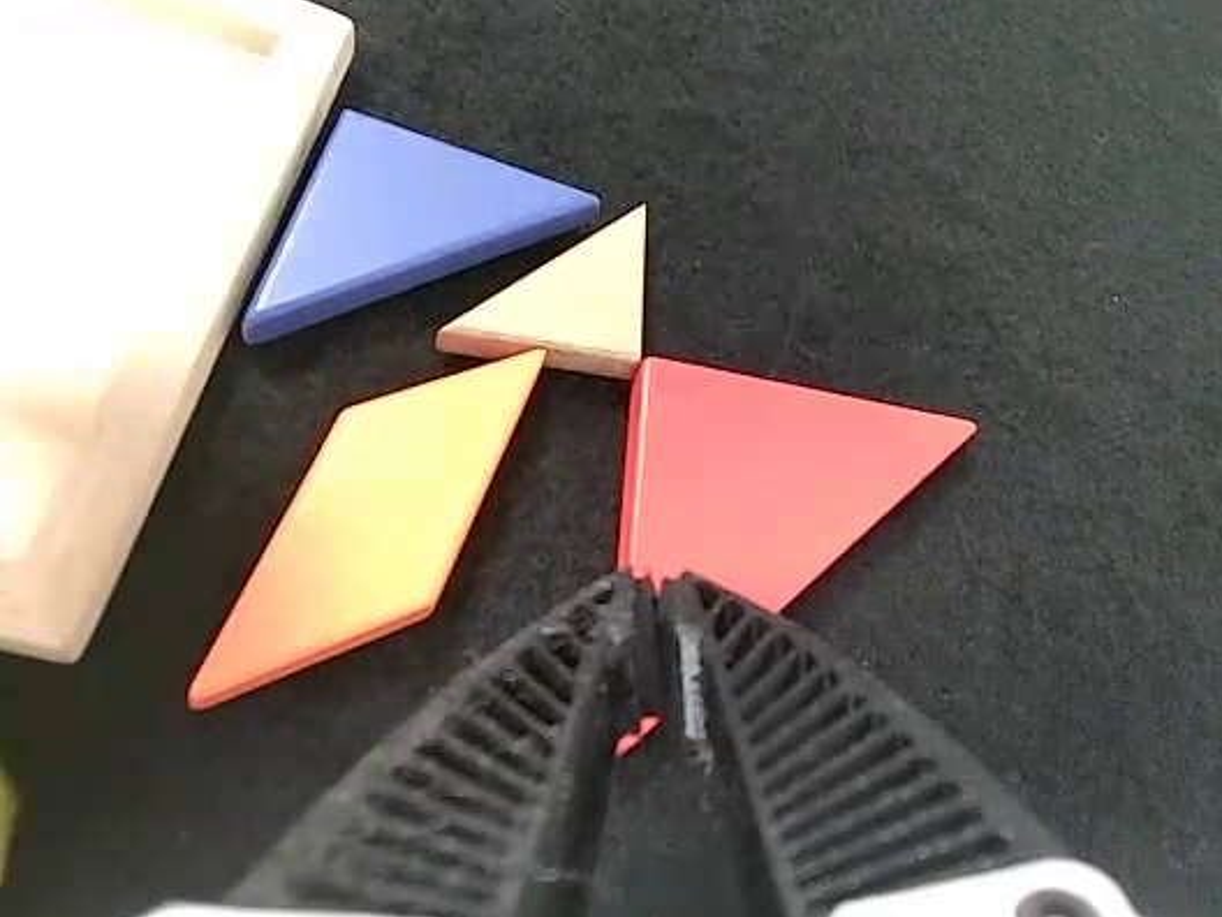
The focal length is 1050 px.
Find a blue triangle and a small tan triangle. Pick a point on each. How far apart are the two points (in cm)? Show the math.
Blue triangle: pixel (396, 214), depth ≈ 17.7 cm
Small tan triangle: pixel (568, 302), depth ≈ 18.3 cm
Gap in the image plane ≈ 3.1 cm
Depth gap = 18.3 - 17.7 = 0.6 cm
Total distance = √(gap in the image plane² + depth gap²) = √(3.1² + 0.6²) = 3.2 cm
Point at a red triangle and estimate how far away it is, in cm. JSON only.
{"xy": [764, 464], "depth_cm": 18.0}
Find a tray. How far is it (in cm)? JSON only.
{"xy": [114, 258], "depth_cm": 16.2}
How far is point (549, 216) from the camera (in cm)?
18.7
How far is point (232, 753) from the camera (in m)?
0.145
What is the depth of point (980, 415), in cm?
20.8
